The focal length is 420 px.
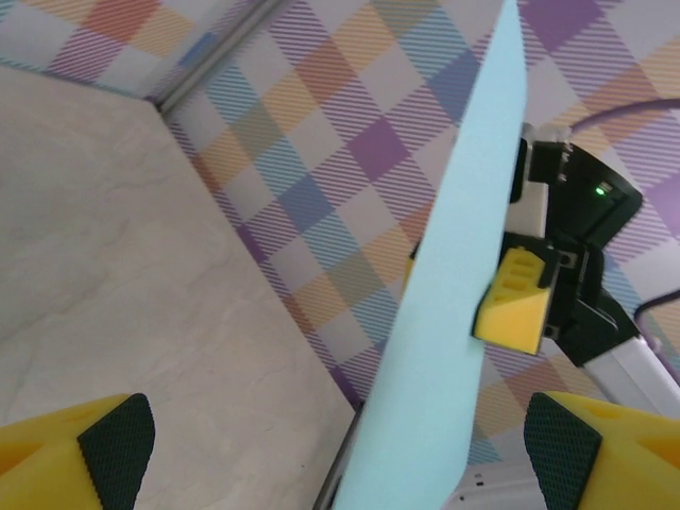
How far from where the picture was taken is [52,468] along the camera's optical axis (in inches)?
2.46

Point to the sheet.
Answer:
(446, 319)

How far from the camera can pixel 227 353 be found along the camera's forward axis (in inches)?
23.03

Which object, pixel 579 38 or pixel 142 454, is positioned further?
pixel 579 38

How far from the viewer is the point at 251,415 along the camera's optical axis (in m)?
0.552

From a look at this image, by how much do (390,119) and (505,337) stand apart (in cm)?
63.3

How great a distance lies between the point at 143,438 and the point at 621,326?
0.359m

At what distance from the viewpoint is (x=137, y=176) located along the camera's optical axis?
63.6 centimetres

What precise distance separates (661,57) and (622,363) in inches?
21.35

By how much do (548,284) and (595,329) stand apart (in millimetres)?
159

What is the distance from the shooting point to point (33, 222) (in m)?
0.445

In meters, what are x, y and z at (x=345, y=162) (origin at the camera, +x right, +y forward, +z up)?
(0.023, 0.792, 0.179)

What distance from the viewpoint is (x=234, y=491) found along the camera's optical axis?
46.5 cm

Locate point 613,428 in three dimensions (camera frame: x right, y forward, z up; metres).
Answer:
(0.047, 0.070, -0.029)

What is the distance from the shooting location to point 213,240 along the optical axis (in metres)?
0.710

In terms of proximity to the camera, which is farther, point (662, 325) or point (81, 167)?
point (662, 325)

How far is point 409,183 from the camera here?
76.6 centimetres
